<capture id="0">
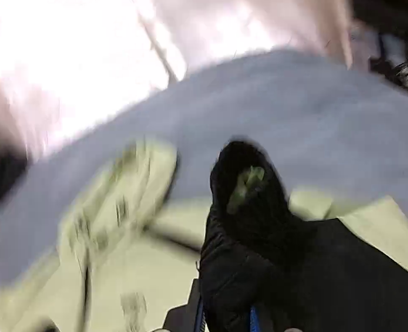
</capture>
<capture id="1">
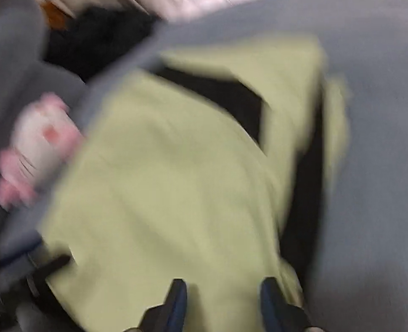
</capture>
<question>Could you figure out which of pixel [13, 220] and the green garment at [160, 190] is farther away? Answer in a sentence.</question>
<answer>Pixel [13, 220] is further.</answer>
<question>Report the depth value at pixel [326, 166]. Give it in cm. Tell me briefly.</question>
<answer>Looks like 15.7 cm.</answer>
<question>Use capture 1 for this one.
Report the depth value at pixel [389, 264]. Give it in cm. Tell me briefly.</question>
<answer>Maybe 11.0 cm.</answer>
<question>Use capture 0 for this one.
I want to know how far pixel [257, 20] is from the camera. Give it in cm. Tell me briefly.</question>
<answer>About 108.9 cm.</answer>
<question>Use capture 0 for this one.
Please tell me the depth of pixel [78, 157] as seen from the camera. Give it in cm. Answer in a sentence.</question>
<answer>That's 86.1 cm.</answer>
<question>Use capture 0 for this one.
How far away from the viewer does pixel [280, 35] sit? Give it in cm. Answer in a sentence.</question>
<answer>That's 109.7 cm.</answer>
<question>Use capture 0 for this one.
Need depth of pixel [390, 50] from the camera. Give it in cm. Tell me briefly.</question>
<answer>74.0 cm.</answer>
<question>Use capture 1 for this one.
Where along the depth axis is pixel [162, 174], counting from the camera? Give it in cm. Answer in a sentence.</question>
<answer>The camera is 17.5 cm from pixel [162, 174].</answer>
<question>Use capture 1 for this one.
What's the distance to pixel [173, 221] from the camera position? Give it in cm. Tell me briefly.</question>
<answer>Maybe 15.0 cm.</answer>
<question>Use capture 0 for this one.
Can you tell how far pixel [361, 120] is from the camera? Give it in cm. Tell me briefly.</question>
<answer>Looks like 40.8 cm.</answer>
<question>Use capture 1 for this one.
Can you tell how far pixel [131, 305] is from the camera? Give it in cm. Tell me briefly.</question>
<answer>13.2 cm.</answer>
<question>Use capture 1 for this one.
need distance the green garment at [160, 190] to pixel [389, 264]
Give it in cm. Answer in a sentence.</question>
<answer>It's about 15.0 cm.</answer>
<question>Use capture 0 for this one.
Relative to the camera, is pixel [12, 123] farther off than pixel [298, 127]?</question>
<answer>yes</answer>
